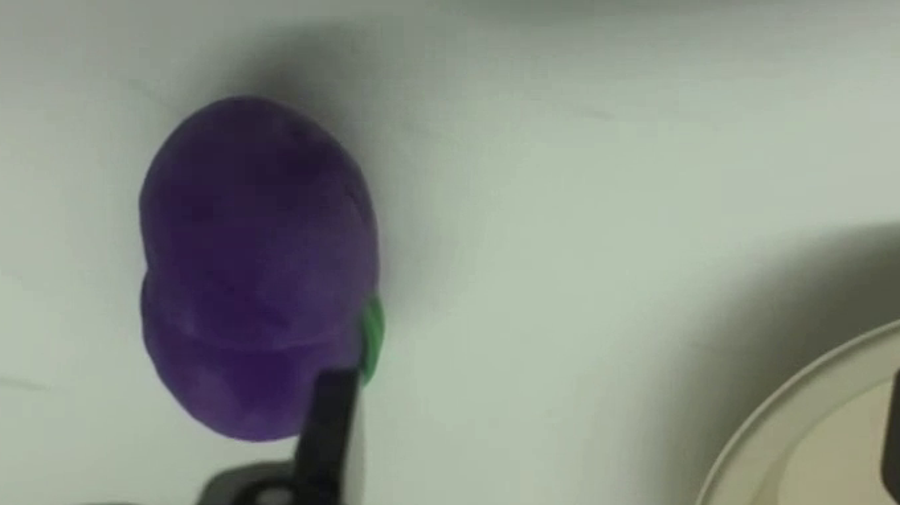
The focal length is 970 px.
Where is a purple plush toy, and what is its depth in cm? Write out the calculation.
Pixel: (262, 315)
Opposite edges: (257, 98), (262, 439)
Apparent size = √((262 - 257)² + (439 - 98)²) = 341 px
True size ≈ 8.4 cm
Depth = focal length · true size / apparent size = 970 · 8.4 / 341 = 23.9 cm
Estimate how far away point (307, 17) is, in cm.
26.2
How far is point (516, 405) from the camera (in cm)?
29.9
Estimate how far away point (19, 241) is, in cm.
29.1
